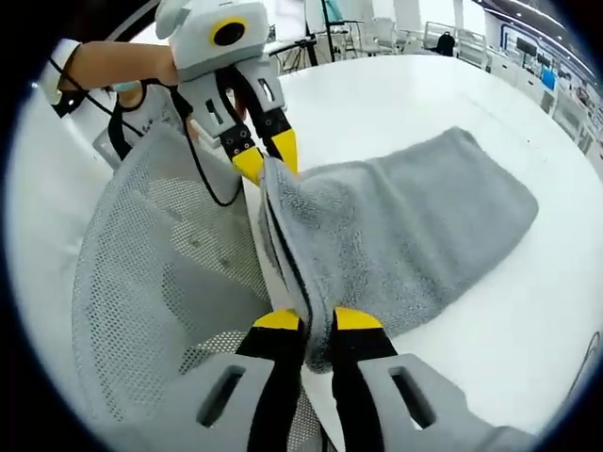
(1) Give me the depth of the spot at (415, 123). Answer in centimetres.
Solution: Roughly 29.4 cm.
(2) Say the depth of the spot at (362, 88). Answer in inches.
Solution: Close to 15.9 in.
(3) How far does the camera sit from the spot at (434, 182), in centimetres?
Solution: Approximately 18.2 cm.
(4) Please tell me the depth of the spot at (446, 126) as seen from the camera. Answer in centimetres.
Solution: Roughly 27.7 cm from the viewpoint.
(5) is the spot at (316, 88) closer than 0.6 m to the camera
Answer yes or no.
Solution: yes
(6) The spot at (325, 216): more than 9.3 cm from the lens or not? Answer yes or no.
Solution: yes
